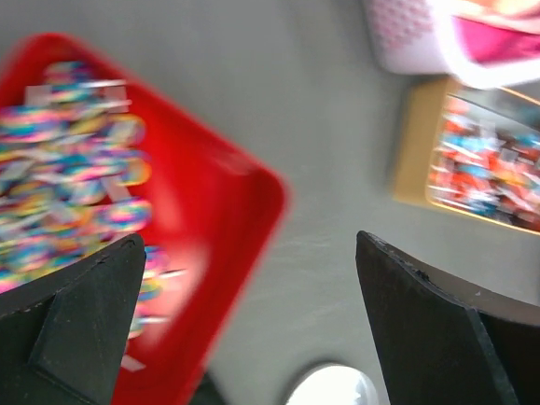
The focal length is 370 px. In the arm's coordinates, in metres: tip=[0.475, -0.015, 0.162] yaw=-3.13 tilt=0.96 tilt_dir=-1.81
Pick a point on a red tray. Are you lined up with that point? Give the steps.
Red tray: pixel (217, 200)
Where the gripper would land, going straight down: (192, 229)
Gap right in the image ≈ 0.020 m
Gap up in the image ≈ 0.022 m
Image right, in the arm's axes = (cos(yaw), sin(yaw)) = (cos(-3.13), sin(-3.13)) = (-1.000, -0.012)
Image up, in the arm's axes = (-sin(yaw), cos(yaw)) = (0.012, -1.000)
Move = gap right × image right + gap up × image up = 0.020 × (-1.000, -0.012) + 0.022 × (0.012, -1.000) = (-0.020, -0.022) m
Goal = tip + move = (0.475, -0.015) + (-0.020, -0.022) = (0.455, -0.037) m
Length of the move = √((-0.020)² + (-0.022)²) = 0.030 m
Lined up (within 0.02 m)? 0.030 ≥ 0.02, so no
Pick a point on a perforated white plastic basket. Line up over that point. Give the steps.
Perforated white plastic basket: pixel (408, 3)
Where the gripper would land, going straight down: (192, 229)
Gap right in the image ≈ 0.147 m
Gap up in the image ≈ 0.164 m
Image right, in the arm's axes = (cos(yaw), sin(yaw)) = (cos(-3.13), sin(-3.13)) = (-1.000, -0.012)
Image up, in the arm's axes = (-sin(yaw), cos(yaw)) = (0.012, -1.000)
Move = gap right × image right + gap up × image up = 0.147 × (-1.000, -0.012) + 0.164 × (0.012, -1.000) = (-0.145, -0.166) m
Goal = tip + move = (0.475, -0.015) + (-0.145, -0.166) = (0.330, -0.181) m
Length of the move = √((-0.145)² + (-0.166)²) = 0.220 m
Lined up before moving (within 0.02 m)? 0.220 ≥ 0.02, so no
